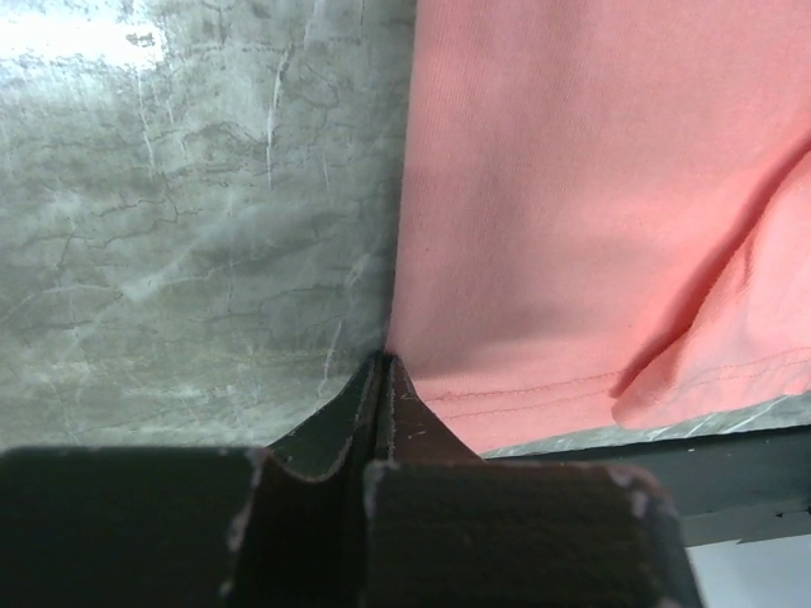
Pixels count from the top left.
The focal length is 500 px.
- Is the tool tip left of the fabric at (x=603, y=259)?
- Yep
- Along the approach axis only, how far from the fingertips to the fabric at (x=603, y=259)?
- 0.013 metres
